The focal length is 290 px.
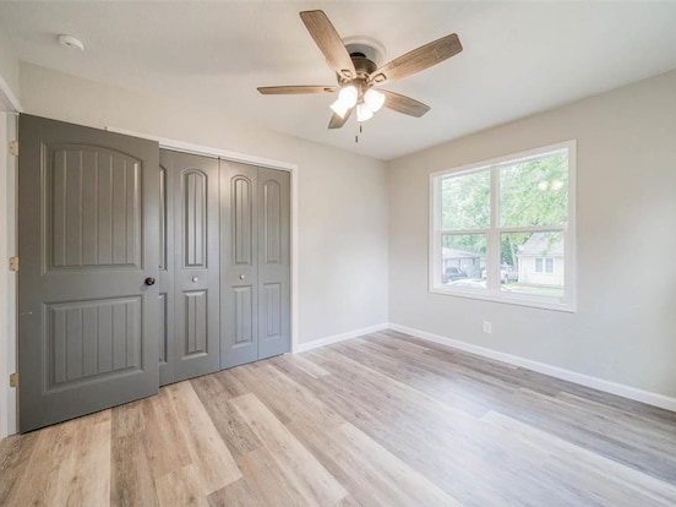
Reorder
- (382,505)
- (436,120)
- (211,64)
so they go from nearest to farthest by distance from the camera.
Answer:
(382,505) < (211,64) < (436,120)

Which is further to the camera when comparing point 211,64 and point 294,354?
point 294,354

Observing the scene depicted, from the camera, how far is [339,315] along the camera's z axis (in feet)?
12.6

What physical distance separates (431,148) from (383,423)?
3.21 meters

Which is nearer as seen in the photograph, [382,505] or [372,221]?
[382,505]

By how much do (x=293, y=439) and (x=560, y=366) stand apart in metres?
2.53

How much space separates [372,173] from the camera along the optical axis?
424 centimetres

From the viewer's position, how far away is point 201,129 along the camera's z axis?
2.75 metres

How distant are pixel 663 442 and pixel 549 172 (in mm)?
2244

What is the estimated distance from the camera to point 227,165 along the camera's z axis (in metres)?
2.91

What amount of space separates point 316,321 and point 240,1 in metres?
3.00

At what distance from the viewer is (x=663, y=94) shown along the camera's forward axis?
7.39 ft

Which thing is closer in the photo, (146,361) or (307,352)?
(146,361)

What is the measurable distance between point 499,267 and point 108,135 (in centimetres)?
380

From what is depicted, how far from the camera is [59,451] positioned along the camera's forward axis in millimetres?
1759

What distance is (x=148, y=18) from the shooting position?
1687 mm

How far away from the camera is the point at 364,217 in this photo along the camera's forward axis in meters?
4.12

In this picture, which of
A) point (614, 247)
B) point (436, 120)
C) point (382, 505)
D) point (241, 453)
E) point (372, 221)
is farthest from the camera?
point (372, 221)

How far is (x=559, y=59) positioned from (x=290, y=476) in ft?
10.3

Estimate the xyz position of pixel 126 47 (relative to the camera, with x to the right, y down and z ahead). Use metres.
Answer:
(-1.39, -1.35, 1.92)

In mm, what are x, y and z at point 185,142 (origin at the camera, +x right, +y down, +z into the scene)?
(-1374, -997, 2637)

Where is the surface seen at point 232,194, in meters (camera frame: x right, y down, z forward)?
(-1.06, -0.59, 2.93)

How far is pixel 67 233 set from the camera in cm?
204
